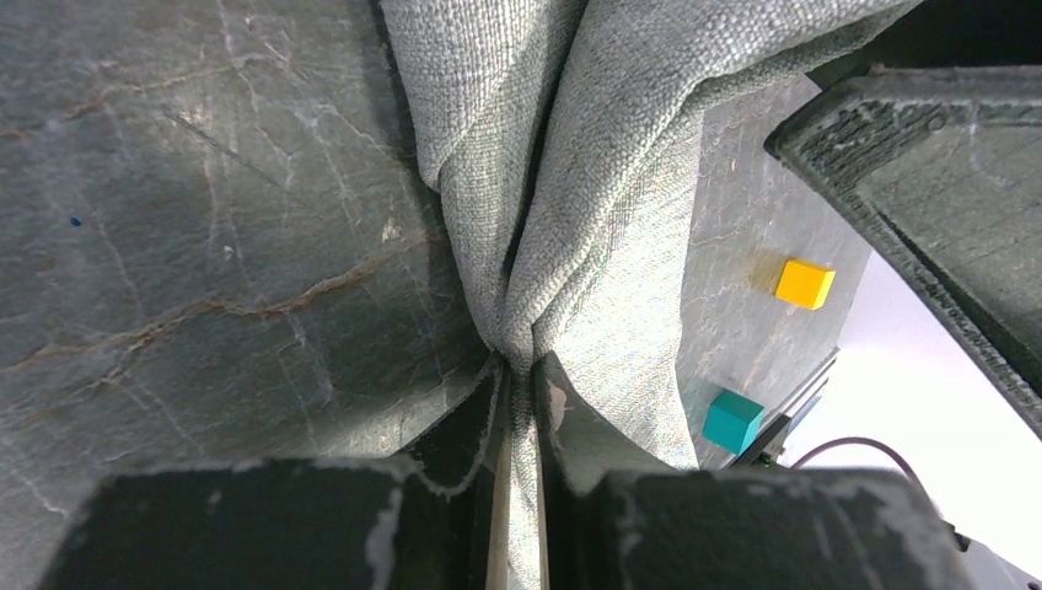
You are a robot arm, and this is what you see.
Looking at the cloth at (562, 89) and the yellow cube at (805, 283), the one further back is the yellow cube.
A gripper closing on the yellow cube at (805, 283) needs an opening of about 1 inch.
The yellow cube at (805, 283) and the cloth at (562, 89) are 11 inches apart.
